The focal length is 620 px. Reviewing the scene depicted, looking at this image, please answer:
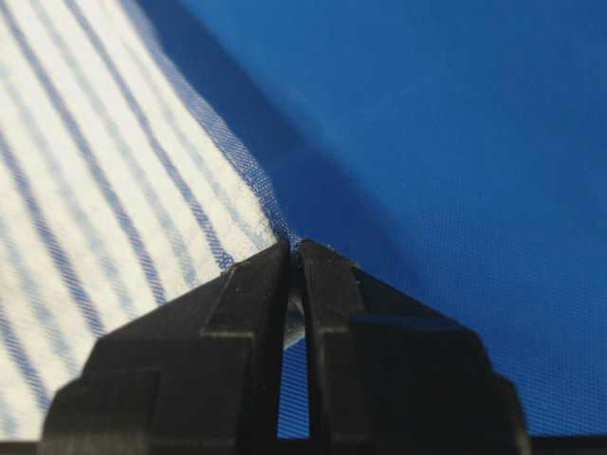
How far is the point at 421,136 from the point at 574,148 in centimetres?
5.7

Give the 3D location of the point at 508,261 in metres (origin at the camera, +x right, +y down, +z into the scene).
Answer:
(0.073, 0.009, 0.216)

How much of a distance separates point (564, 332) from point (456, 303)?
0.036 m

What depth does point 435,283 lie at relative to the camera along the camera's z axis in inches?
8.40

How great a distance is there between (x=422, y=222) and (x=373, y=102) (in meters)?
0.052

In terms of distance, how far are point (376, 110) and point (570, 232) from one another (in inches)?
3.31

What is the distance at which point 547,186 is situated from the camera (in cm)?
22.6

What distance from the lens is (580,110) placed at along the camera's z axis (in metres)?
0.237

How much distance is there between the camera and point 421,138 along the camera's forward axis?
0.234 m

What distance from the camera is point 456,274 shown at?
21.5cm

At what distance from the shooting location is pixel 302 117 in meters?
0.235

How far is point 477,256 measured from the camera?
0.217 meters

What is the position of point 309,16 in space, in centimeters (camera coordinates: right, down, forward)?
(0.4, -9.0, 25.2)

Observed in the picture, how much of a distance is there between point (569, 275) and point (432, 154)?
0.213ft

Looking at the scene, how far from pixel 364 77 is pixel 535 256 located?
0.309ft

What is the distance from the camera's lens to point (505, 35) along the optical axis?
0.821 feet

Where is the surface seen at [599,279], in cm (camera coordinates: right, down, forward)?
(10.4, 1.5, 21.2)

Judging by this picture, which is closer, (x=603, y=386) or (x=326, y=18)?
(x=603, y=386)

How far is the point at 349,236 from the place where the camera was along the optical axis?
0.714 ft
